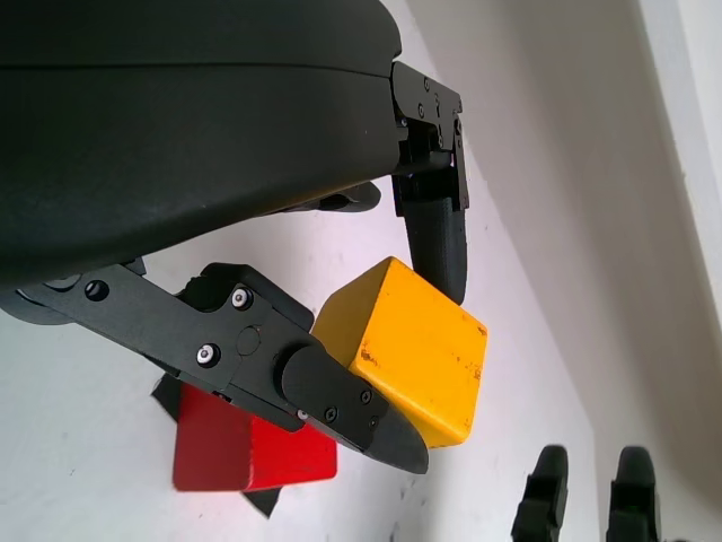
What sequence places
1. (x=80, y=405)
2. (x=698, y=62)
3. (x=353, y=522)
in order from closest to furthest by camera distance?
(x=80, y=405)
(x=353, y=522)
(x=698, y=62)

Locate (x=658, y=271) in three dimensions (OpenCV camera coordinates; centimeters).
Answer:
(35.3, 0.5, 51.9)

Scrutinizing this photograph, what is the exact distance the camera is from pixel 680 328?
0.542 meters

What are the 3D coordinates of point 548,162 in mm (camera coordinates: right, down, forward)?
(216, -120, 505)

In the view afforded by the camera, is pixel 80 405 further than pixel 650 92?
No

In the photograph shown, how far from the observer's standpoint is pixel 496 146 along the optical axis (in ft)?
1.706

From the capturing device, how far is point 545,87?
466 millimetres

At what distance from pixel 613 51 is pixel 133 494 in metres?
0.509

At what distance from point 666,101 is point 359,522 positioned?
1.494ft

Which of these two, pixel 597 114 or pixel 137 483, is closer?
pixel 137 483

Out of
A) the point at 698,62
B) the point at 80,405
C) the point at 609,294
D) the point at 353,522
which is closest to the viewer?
the point at 80,405

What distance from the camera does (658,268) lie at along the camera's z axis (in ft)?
1.695

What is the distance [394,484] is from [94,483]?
192mm

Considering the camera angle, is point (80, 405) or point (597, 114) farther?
point (597, 114)

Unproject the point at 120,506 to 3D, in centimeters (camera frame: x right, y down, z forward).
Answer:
(-8.5, 8.5, 15.5)

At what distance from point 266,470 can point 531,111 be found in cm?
46.2

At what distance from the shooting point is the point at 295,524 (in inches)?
8.40

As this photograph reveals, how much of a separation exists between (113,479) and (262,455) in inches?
2.10

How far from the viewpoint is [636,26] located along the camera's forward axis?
0.401 meters

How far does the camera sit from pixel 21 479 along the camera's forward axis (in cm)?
13.5

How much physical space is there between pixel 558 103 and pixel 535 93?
2.7 cm

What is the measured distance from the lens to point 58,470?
14.3cm

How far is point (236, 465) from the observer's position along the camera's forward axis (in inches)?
6.13
